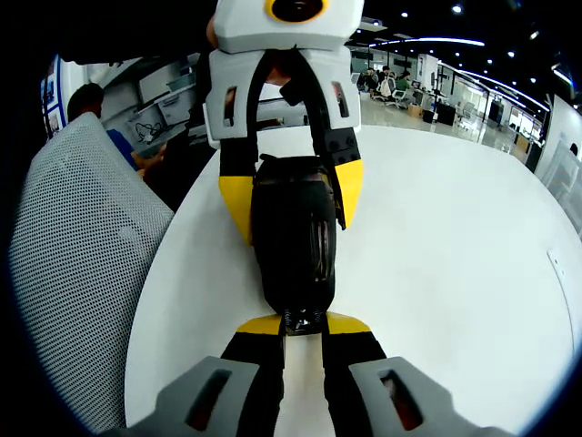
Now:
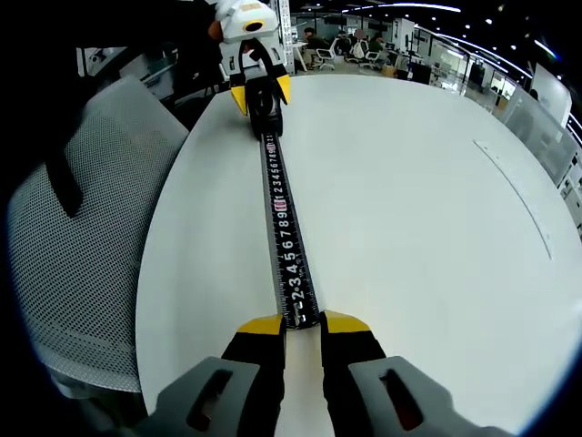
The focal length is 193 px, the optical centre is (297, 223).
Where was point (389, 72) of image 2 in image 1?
[415, 112]
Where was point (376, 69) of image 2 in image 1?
[402, 109]
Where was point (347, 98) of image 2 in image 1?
[420, 184]
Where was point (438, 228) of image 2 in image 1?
out of view
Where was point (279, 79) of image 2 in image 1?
[338, 167]
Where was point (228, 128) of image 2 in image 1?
[228, 237]
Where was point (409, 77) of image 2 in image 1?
[434, 119]
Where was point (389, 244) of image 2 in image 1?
out of view
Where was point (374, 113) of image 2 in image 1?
[462, 225]
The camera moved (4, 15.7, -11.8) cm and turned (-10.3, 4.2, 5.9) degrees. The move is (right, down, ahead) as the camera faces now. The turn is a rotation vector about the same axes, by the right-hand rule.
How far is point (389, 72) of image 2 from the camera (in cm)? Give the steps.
In image 1: (415, 112)
Lens distortion: too large to triangulate
Depth by eye ≈ 285.1 cm
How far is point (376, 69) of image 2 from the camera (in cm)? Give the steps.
In image 1: (402, 109)
Lens distortion: too large to triangulate
Depth by eye ≈ 318.3 cm
